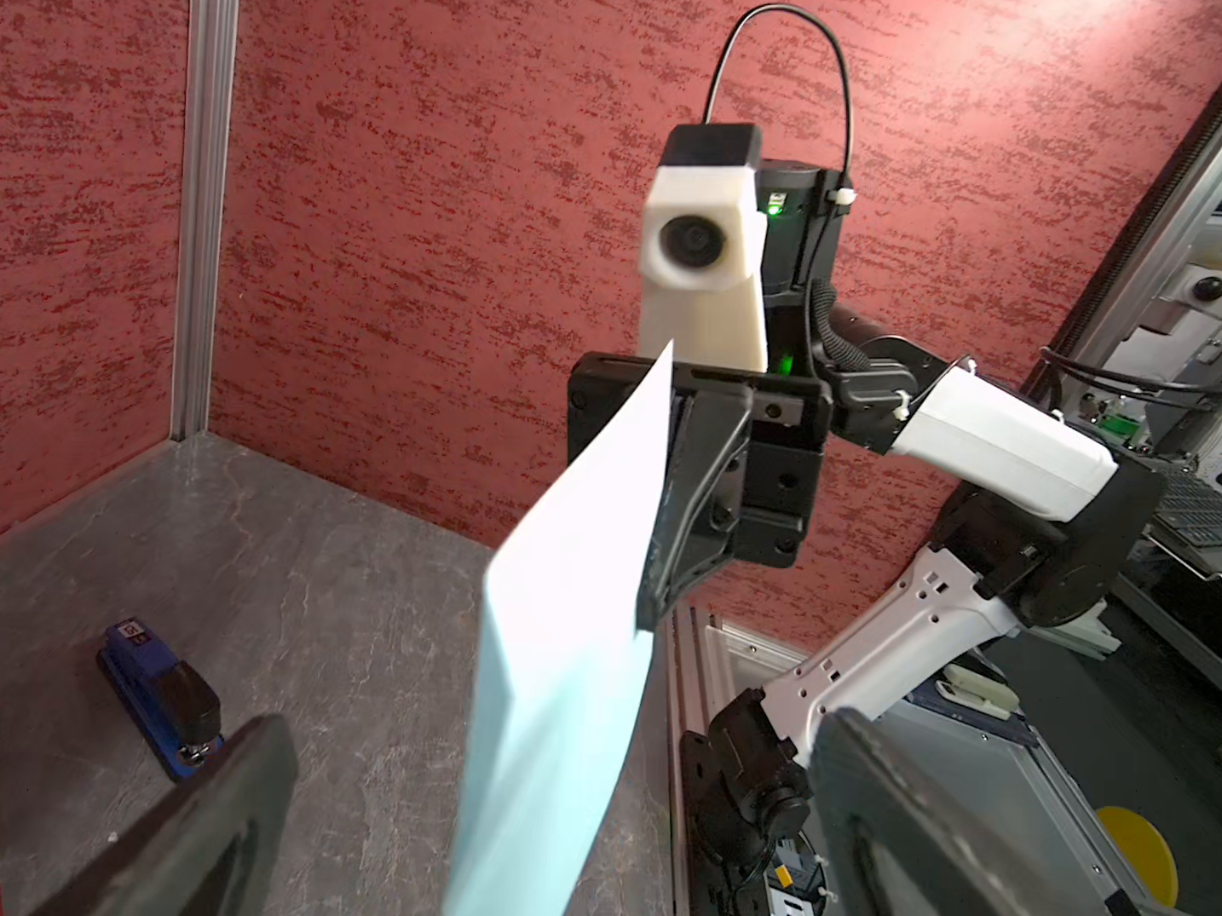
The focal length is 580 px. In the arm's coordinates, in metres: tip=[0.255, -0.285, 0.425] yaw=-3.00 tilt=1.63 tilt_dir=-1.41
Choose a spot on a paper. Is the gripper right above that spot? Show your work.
Paper: at (562, 676)
Where the gripper would land: (553, 739)
Error right in the picture: about -0.001 m
Error up in the picture: about 0.004 m
Picture right, in the arm's axes = (cos(yaw), sin(yaw)) = (cos(-3.00), sin(-3.00)) = (-0.990, -0.141)
Picture up, in the arm's axes = (-sin(yaw), cos(yaw)) = (0.141, -0.990)
Move = error right * picture right + error up * picture up = -0.001 * (-0.990, -0.141) + 0.004 * (0.141, -0.990) = (0.002, -0.004) m
Goal = tip + move = (0.255, -0.285) + (0.002, -0.004) = (0.257, -0.289) m
Length of the move = sqrt(0.002^2 + (-0.004)^2) = 0.004 m
Lined up (within 0.02 m)? 0.004 < 0.02, so yes
